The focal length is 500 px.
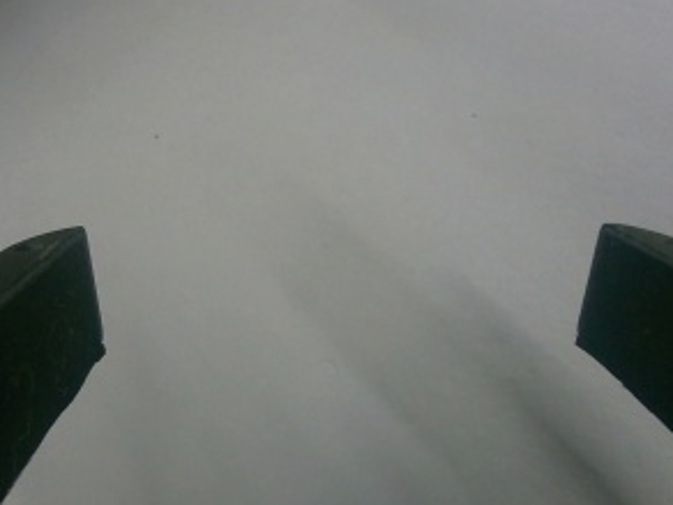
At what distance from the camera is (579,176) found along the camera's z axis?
0.475ft

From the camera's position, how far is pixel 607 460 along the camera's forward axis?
118 millimetres

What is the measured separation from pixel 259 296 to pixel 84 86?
0.410ft

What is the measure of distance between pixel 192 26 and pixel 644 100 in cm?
16.2

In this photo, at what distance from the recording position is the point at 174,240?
164 millimetres

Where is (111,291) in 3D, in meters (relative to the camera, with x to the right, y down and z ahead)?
(-0.074, 0.013, 0.161)

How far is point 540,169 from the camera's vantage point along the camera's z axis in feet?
0.485

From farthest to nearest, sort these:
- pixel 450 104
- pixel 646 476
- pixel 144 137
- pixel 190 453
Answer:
pixel 144 137 → pixel 450 104 → pixel 190 453 → pixel 646 476

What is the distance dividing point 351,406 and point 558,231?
7.4 centimetres

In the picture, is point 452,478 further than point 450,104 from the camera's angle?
No

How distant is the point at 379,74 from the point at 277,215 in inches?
2.37

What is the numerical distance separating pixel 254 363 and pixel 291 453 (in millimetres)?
27

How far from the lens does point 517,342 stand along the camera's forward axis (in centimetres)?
13.2

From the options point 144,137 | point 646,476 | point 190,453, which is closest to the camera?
point 646,476

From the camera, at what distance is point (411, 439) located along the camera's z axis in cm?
12.8

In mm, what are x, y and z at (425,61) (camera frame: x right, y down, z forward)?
(29, -64, 170)

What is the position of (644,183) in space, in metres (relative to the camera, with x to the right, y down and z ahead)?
(0.083, -0.019, 0.141)

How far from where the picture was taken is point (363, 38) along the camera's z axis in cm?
17.9

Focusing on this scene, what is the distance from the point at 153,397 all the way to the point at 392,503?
2.91 inches

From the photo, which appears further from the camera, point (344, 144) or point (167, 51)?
point (167, 51)

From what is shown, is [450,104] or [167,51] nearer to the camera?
[450,104]

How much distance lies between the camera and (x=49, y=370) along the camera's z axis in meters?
0.073

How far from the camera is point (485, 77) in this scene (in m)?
0.163
